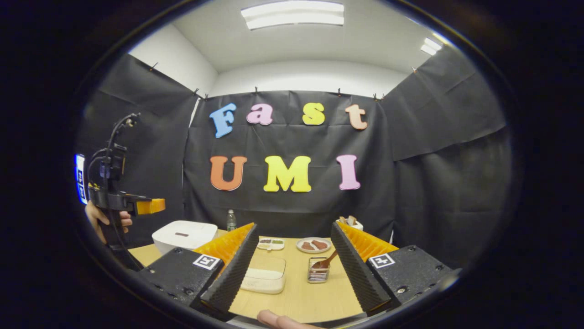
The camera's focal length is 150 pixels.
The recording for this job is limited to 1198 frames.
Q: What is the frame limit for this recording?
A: 1198 frames
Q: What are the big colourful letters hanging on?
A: The colourful letters are hanging on a black cloth at the back.
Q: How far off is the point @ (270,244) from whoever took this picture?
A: It's 758 mm away.
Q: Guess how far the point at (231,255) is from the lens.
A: Roughly 89 mm from the viewpoint.
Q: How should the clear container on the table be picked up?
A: Grip it gently by its sides and keep it level so nothing spills.
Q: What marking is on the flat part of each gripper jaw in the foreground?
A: A black and white square marker
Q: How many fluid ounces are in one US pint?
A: 16 fluid ounces
